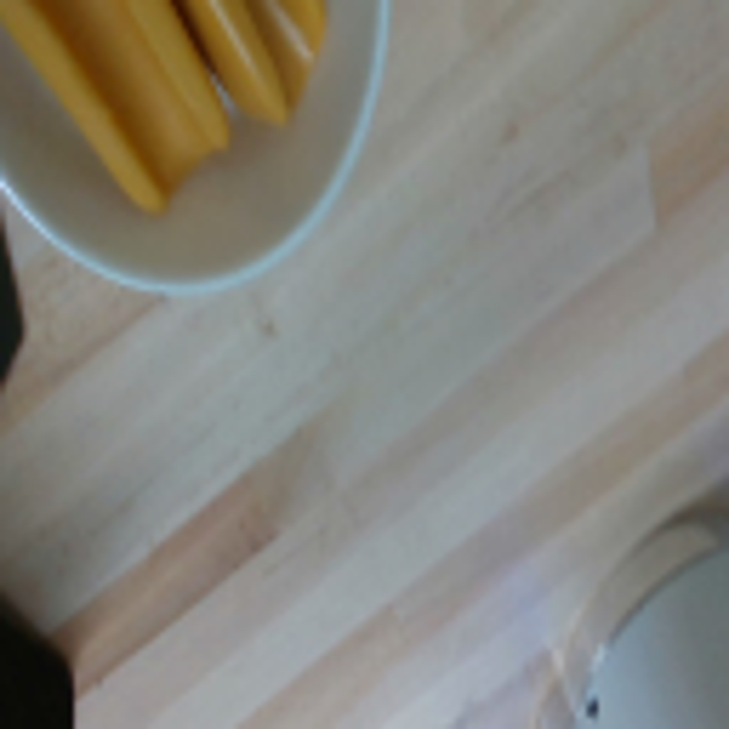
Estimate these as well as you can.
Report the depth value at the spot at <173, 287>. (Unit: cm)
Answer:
The spot at <173, 287> sits about 21 cm away.
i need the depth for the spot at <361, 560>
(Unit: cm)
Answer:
36 cm, roughly.
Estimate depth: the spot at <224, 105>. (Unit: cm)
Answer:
About 22 cm.
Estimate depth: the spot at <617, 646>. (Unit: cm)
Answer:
Roughly 41 cm.
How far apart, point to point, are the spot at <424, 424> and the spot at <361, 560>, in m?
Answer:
approx 0.07 m
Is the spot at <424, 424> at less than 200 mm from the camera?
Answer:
no
